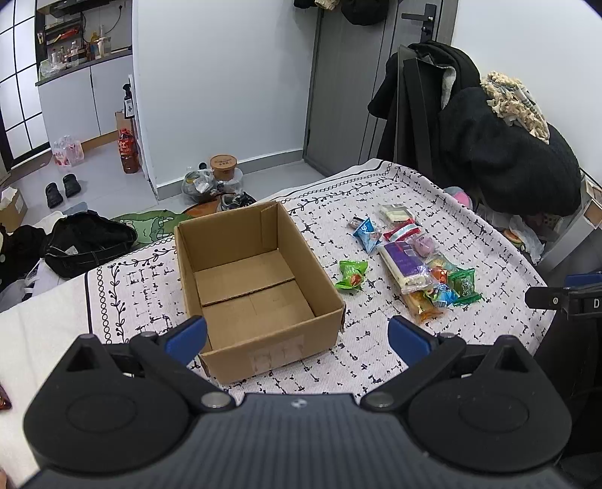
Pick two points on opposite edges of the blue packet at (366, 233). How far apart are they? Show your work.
Actual size: about 4.4 cm
Edge pixels: (360, 225), (376, 245)
Size in pixels = sqrt((376 - 360)^2 + (245 - 225)^2) = 26 px
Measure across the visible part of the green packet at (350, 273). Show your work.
Actual size: about 3.5 cm
Edge pixels: (342, 272), (364, 277)
Size in pixels = sqrt((364 - 342)^2 + (277 - 272)^2) = 23 px
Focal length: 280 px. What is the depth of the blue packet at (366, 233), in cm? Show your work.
Distance from the camera = focal length * actual size / size in pixels = 280 * 4.4 / 26 = 47.4 cm
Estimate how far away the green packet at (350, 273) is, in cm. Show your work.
Distance from the camera = focal length * actual size / size in pixels = 280 * 3.5 / 23 = 42.6 cm
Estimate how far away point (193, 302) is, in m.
0.312
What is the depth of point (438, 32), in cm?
70.5
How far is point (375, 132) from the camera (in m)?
1.194
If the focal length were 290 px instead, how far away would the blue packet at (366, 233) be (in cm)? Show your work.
Distance from the camera = focal length * actual size / size in pixels = 290 * 4.4 / 26 = 49.1 cm
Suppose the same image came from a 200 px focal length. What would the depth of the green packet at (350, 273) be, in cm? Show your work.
Distance from the camera = focal length * actual size / size in pixels = 200 * 3.5 / 23 = 30.4 cm
